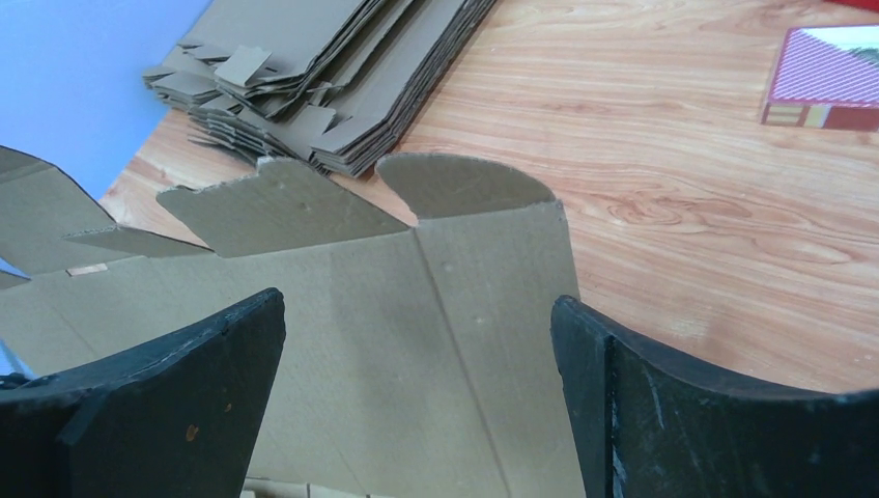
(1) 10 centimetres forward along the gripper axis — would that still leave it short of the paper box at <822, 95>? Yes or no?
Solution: Yes.
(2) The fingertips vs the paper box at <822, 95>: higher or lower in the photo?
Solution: Lower.
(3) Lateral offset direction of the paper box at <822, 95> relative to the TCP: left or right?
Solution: right
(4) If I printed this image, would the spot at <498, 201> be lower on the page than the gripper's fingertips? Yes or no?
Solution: No.
